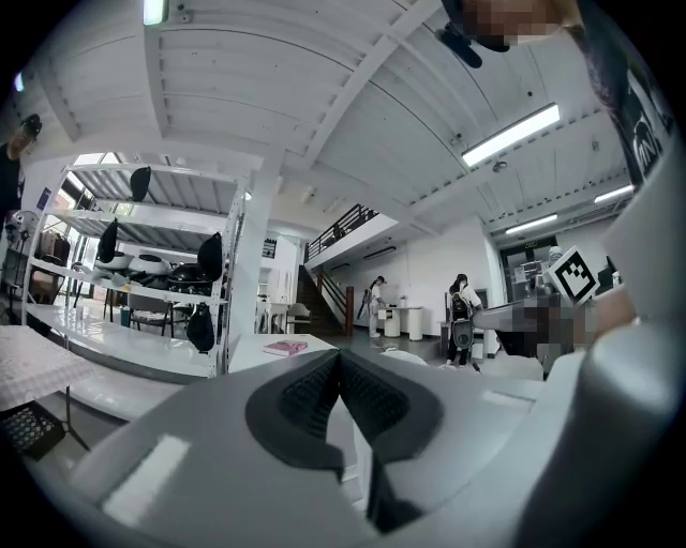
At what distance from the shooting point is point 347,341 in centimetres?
334.6

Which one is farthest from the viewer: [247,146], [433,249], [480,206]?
[433,249]

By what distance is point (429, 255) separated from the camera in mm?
3711

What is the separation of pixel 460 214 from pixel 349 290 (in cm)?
326.0

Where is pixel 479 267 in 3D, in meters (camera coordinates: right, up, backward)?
(2.814, 0.084, -2.680)

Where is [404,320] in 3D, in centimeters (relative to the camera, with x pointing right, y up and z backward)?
(170.9, -132.4, -404.4)

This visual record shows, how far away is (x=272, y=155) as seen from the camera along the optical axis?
63.50 inches

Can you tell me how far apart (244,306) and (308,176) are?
1.731 m

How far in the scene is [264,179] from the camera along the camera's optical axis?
152.1cm

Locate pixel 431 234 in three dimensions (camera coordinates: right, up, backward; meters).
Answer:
(2.293, 0.919, -3.716)

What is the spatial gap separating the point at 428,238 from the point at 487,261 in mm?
1544

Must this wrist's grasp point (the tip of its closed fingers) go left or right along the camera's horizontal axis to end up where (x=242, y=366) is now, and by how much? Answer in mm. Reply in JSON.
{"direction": "left", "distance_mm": 405}

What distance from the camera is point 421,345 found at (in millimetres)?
2894

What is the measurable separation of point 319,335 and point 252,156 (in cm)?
374.8

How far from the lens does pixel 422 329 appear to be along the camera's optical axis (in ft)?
11.633

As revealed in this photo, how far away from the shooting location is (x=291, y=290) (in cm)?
353.3

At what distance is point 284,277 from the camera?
13.355ft

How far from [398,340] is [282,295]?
9.658ft

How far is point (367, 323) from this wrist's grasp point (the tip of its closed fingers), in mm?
5186

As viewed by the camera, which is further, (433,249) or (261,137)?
(433,249)

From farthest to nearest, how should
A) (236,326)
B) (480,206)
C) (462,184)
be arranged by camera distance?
(480,206), (462,184), (236,326)

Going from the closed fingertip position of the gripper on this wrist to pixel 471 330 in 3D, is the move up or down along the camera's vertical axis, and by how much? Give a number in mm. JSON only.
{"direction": "down", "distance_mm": 949}

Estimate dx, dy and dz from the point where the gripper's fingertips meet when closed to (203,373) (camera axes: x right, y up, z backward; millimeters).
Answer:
(-799, -536, -558)

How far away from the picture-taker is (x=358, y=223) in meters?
4.798

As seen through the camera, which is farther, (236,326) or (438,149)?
(438,149)

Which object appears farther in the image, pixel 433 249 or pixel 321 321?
pixel 321 321

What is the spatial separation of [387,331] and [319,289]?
2744 mm
